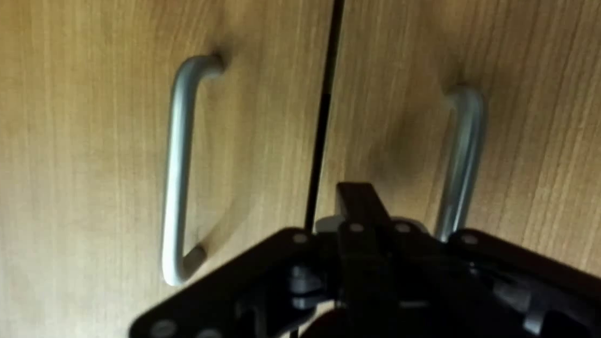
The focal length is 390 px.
Checking: how far is pixel (290,111) from my camera right now (metres)? Number only. Answer: 0.181
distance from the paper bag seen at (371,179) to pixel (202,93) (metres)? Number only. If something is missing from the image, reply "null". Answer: null
Where in the image can you see any cabinet doors? If something is missing from the image, reply "null". Answer: (70,151)
Pixel (116,118) vs pixel (167,177): is the first one nearer the camera? Answer: No.
